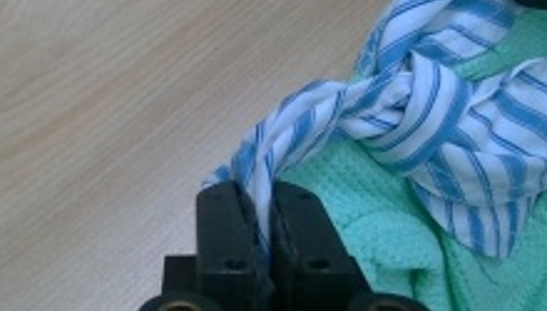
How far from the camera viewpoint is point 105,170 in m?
0.191

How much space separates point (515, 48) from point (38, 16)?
177 millimetres

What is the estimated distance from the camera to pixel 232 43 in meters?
0.229

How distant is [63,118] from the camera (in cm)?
19.7

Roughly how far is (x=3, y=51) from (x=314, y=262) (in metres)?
0.180

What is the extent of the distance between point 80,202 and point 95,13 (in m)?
0.086

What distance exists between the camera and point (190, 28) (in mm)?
229

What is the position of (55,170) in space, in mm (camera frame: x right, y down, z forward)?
(-79, 5, 187)

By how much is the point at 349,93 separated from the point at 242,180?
2.4cm

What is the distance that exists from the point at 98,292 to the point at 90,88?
3.18 inches

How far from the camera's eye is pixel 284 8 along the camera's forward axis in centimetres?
24.3

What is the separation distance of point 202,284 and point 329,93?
42mm

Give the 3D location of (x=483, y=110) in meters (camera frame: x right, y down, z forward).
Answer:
(0.042, -0.009, 0.116)

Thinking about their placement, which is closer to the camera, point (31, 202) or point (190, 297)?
point (190, 297)

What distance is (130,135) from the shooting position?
0.654ft

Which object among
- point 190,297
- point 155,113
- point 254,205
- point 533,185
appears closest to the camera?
point 190,297

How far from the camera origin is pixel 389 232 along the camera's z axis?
0.381ft

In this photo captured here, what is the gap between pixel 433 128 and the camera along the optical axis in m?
0.105

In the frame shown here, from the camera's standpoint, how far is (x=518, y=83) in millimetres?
117

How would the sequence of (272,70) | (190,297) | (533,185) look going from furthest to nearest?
1. (272,70)
2. (533,185)
3. (190,297)

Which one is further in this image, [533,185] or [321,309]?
[533,185]

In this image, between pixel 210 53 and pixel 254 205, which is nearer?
pixel 254 205

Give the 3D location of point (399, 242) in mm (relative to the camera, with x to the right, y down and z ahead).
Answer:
(26, 18, 117)
